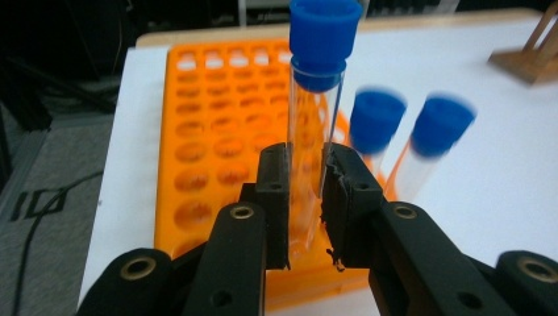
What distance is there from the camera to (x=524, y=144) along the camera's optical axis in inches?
10.51

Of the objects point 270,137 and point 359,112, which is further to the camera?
point 270,137

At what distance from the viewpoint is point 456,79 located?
1.148 ft

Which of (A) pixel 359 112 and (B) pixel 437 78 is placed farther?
(B) pixel 437 78

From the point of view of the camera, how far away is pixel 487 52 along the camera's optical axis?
411 mm

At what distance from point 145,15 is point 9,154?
3.842 ft

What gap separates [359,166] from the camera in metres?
0.088

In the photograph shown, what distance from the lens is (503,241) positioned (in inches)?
7.56

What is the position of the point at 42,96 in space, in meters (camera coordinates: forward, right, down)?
(1.202, -1.002, -0.263)

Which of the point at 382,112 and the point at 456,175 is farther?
the point at 456,175

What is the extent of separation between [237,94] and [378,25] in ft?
1.375

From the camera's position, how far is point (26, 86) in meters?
1.097

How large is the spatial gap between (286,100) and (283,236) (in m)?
0.148

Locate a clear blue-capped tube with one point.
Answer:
(316, 124)

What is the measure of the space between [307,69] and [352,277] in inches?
3.63

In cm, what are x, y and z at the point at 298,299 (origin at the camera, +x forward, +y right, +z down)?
(14.0, 0.9, 6.9)

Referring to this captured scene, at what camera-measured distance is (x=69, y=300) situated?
2.408 ft

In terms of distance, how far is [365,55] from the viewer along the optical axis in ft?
1.260
